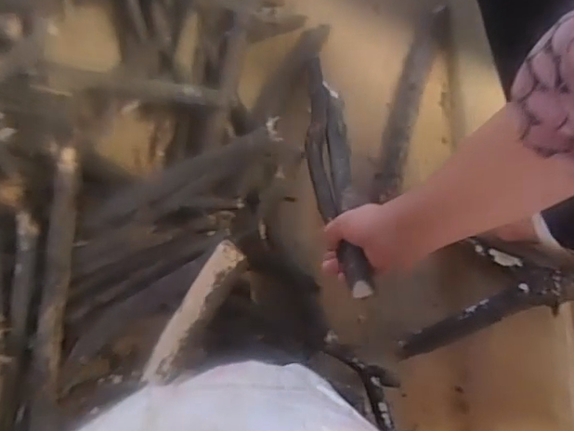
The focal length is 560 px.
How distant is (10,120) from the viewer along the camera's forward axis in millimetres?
759

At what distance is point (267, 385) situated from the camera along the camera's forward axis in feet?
1.09

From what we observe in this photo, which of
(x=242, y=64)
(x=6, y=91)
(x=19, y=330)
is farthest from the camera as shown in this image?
(x=242, y=64)

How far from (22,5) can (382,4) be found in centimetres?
55.1

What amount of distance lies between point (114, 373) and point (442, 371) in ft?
1.35

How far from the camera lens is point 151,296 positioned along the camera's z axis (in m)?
0.66

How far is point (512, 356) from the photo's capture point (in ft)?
2.37

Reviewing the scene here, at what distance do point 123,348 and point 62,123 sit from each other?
1.031 ft

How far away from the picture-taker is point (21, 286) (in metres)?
0.65

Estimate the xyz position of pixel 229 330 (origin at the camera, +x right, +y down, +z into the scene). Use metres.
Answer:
(-0.069, 0.138, 0.671)

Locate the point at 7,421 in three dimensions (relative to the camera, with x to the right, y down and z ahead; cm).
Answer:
(-33.1, 24.4, 66.2)

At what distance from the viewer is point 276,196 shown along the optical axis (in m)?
0.77

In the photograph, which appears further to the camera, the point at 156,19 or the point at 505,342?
the point at 156,19

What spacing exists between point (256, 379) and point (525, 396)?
50.2cm

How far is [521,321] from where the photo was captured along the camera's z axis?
729 millimetres

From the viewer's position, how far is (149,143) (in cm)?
79.3

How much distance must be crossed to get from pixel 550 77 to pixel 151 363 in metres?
0.50

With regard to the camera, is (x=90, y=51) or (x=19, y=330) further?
(x=90, y=51)

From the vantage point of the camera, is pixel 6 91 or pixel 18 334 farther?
pixel 6 91

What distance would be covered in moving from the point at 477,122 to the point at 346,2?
284 millimetres

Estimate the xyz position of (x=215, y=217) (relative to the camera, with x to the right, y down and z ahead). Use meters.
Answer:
(-0.088, 0.003, 0.695)

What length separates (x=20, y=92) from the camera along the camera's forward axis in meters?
0.73

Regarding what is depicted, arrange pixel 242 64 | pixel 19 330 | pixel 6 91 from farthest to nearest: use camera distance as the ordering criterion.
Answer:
pixel 242 64, pixel 6 91, pixel 19 330
